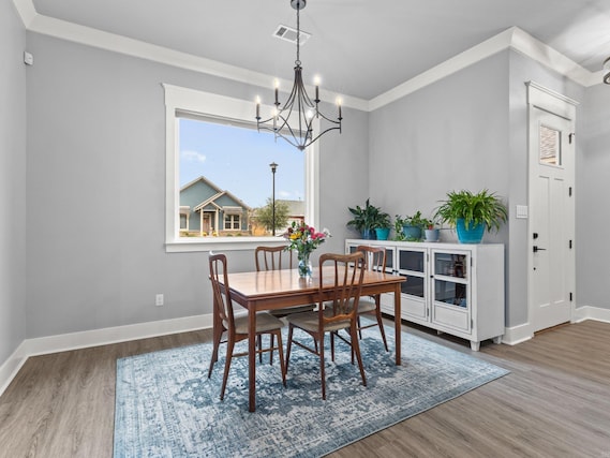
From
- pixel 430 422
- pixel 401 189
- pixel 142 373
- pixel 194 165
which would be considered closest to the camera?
pixel 430 422

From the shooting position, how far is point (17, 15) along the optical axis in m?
2.59

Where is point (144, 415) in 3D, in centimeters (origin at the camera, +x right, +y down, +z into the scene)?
(-96, 111, 196)

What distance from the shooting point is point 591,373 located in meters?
2.65

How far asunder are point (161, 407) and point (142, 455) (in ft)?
1.46

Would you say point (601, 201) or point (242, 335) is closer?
point (242, 335)

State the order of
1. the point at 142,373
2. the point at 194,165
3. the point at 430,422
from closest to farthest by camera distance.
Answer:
1. the point at 430,422
2. the point at 142,373
3. the point at 194,165

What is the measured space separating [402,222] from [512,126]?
4.83 feet

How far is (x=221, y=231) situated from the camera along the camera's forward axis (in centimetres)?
396

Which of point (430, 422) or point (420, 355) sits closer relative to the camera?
point (430, 422)

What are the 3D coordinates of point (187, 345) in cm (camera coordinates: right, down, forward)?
(-111, 110, 311)

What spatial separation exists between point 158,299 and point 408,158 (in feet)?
11.2

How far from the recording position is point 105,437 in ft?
5.79

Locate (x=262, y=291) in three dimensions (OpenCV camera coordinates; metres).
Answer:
(-0.29, 0.41, 2.21)

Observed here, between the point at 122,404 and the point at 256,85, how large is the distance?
3.47m

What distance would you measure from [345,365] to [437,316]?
129 cm

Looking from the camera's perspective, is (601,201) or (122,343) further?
(601,201)

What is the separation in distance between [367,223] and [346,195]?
51 centimetres

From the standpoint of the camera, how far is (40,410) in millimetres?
2005

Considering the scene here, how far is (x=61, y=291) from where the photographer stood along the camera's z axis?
9.64 feet

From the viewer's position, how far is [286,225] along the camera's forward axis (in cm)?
438

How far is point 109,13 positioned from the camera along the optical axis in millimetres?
2823

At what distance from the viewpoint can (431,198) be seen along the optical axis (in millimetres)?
4113
